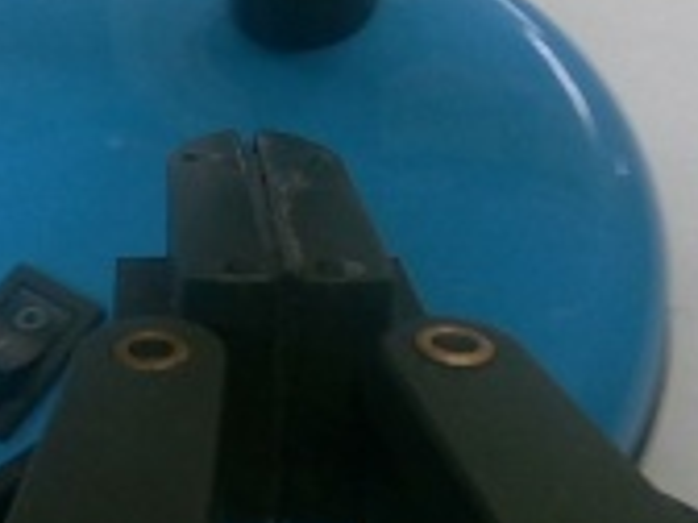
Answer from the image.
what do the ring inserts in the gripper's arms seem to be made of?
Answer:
brass or a similar metal
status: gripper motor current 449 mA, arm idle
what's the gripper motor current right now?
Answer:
449 mA
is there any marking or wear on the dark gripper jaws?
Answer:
yes, there are pale scuff marks on top, mostly on the right jaw.
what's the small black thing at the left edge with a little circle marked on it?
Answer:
it looks like a black rocker switch.
Kindly provide the distance between the black rocker switch at [18, 338] and the surface at [658, 6]. A rough figure will do. Tell me briefly.
Answer:
Straight line: 5 in.
Please estimate how far the surface at [533, 89] lies from the surface at [317, 354]. A rough figure will do. Answer in a sentence.
Answer:
They're about 3 in apart.
